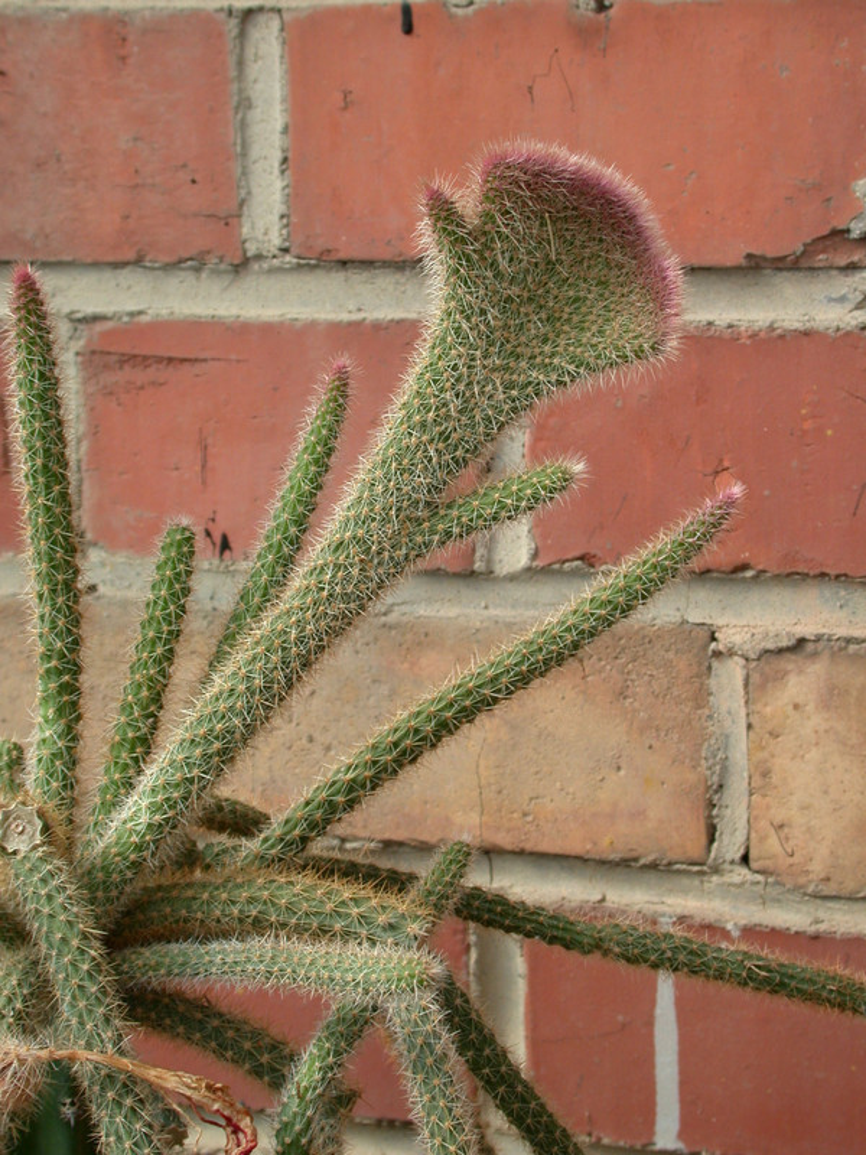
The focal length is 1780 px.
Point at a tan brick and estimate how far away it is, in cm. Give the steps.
Position in the image: (515, 752)
Edges: (269, 735), (702, 752)
Span in the image = √((702 − 269)² + (752 − 735)²) = 433 px
True span ≈ 14.1 cm
Depth = focal length × true span / span in the image = 1780 × 14.1 / 433 = 58.0 cm
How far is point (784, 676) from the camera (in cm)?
55.8
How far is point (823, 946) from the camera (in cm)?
56.3
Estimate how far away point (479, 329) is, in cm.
38.4
